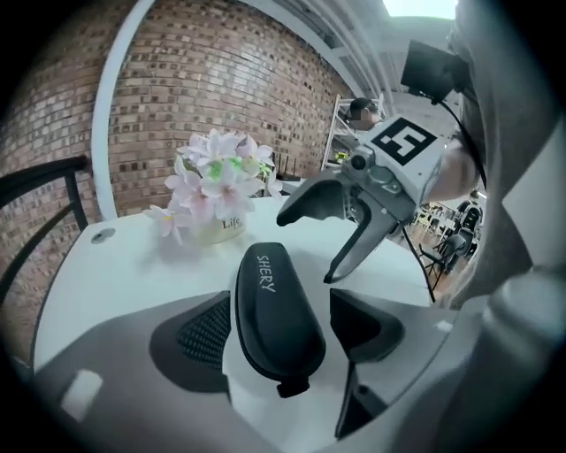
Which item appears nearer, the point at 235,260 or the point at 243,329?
the point at 243,329

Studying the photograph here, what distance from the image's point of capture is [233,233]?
0.834ft

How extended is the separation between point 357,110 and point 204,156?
6.994ft

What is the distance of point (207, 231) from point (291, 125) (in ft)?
4.621

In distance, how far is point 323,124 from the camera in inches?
56.11

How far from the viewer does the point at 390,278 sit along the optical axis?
0.236 metres

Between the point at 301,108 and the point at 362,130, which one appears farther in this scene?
the point at 362,130

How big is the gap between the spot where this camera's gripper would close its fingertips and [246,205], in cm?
11.8

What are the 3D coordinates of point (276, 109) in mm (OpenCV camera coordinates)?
(-47, -1038, 982)

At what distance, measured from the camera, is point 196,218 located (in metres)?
0.152

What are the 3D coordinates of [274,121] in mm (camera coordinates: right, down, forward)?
(-63, -935, 1038)

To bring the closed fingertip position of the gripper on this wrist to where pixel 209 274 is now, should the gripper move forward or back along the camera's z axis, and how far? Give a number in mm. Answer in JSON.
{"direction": "forward", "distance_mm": 69}

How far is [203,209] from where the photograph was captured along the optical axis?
14.8cm

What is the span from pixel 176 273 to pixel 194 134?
977 millimetres

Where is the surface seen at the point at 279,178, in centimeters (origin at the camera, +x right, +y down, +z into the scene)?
(-1.4, -39.6, 111.0)

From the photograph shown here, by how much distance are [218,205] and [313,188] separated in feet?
0.398

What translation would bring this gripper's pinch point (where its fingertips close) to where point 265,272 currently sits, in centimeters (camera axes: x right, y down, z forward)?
(-2.2, -1.0, 0.6)

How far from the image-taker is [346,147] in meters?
1.962

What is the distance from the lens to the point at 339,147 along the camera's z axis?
1.847 metres

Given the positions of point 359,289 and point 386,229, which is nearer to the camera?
point 386,229

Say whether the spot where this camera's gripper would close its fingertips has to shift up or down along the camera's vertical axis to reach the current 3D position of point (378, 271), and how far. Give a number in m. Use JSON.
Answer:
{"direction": "down", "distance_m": 0.052}

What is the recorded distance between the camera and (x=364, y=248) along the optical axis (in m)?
0.110

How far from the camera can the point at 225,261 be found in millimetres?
211

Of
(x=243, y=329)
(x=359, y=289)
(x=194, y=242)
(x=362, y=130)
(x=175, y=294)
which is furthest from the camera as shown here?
(x=362, y=130)

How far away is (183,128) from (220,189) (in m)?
0.952

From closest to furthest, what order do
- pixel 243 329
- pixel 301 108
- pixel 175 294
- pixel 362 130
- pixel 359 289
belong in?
pixel 243 329 < pixel 175 294 < pixel 359 289 < pixel 301 108 < pixel 362 130

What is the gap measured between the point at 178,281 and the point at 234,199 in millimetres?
144
